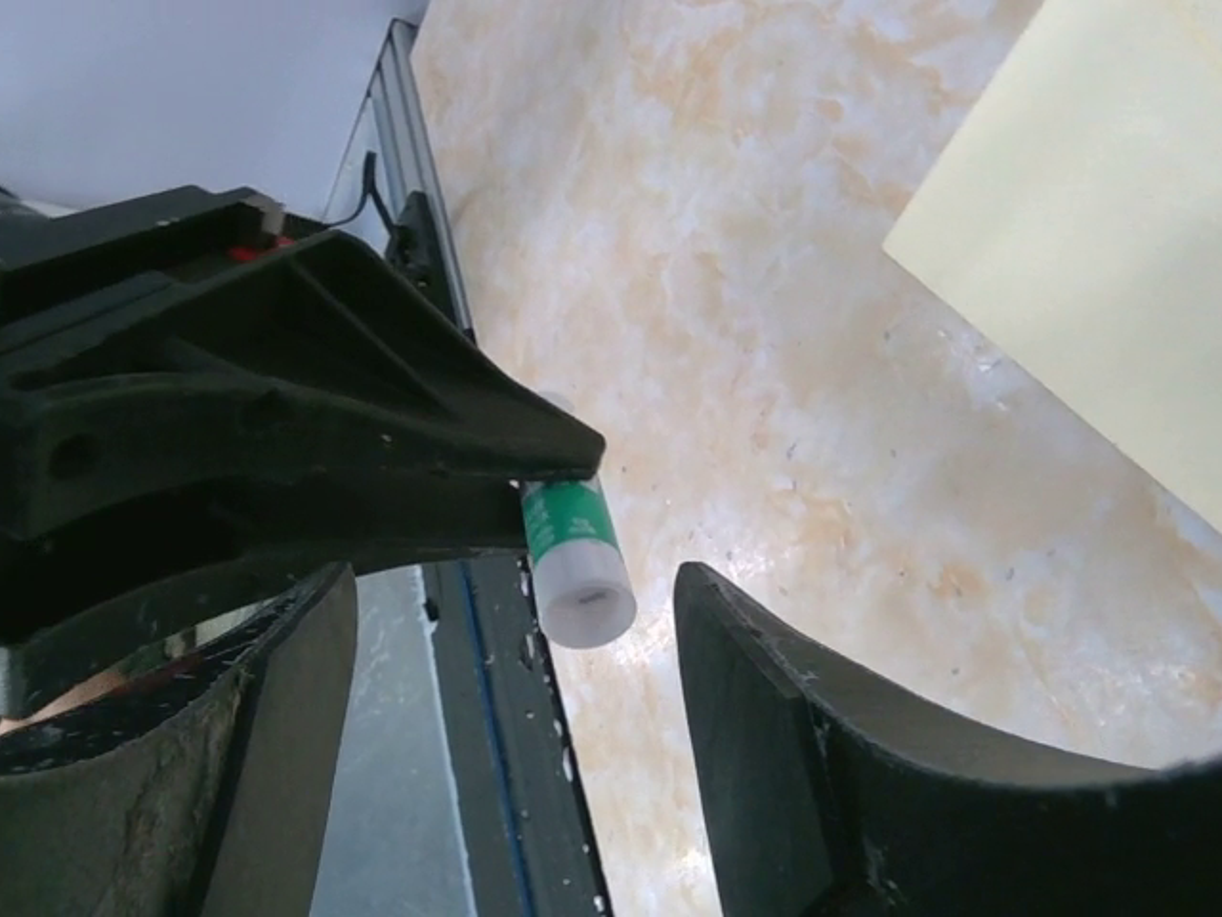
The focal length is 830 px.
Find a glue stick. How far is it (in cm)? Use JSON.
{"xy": [581, 574], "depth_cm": 16.4}
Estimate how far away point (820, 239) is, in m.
0.274
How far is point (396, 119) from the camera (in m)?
0.689
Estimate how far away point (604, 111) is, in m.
0.400
